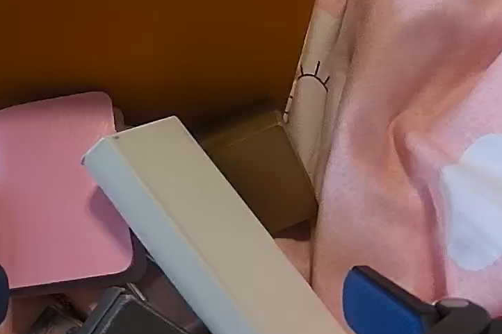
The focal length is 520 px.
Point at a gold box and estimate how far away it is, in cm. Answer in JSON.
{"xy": [263, 163], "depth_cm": 26.7}
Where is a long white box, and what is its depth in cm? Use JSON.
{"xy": [221, 253], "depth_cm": 21.5}
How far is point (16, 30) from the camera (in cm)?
24.3
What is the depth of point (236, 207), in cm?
24.3
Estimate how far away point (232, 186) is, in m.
0.271
